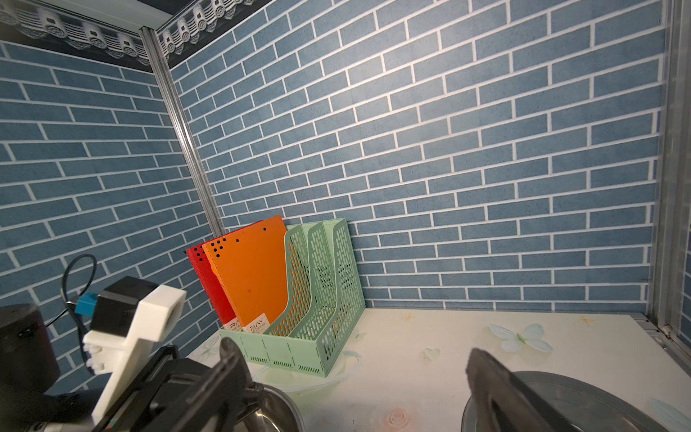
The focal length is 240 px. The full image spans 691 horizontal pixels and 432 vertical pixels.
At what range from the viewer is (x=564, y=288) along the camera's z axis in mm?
542

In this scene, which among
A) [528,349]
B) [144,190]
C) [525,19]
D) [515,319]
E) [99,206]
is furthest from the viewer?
[144,190]

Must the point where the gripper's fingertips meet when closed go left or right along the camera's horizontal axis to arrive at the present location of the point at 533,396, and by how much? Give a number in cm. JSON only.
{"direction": "right", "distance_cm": 5.1}

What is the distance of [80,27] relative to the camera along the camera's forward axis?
2.141ft

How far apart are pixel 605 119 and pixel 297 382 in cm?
78.7

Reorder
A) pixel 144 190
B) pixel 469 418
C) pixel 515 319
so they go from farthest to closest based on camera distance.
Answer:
pixel 144 190
pixel 515 319
pixel 469 418

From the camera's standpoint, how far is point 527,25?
44.9 centimetres

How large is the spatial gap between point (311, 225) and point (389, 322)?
345mm

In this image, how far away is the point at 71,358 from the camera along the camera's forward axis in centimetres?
58.1

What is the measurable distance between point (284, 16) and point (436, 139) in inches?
19.17

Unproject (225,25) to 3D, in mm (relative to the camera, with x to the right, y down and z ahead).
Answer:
(-350, -526, 691)

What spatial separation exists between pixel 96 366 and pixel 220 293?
1.654 ft

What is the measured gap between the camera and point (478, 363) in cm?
8.7

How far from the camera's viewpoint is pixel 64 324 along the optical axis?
57.9 centimetres

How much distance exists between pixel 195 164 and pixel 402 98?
0.76 meters

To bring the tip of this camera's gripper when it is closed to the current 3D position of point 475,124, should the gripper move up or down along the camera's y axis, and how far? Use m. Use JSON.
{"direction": "up", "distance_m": 0.251}

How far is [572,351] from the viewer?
471 mm

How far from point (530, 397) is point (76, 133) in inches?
38.64

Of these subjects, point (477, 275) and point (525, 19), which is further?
point (477, 275)

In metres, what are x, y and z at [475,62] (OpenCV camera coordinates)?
(0.259, -0.307, 0.496)

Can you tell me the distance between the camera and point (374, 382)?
505mm

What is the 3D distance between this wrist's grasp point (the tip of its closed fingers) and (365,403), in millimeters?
463

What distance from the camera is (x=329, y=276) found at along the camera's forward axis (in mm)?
723

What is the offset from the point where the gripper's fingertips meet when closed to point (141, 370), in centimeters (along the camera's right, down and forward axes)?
(-18.4, 7.0, 11.9)

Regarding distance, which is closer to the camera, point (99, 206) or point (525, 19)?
point (525, 19)

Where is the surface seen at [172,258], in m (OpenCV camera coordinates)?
(-0.581, 0.107, 0.799)
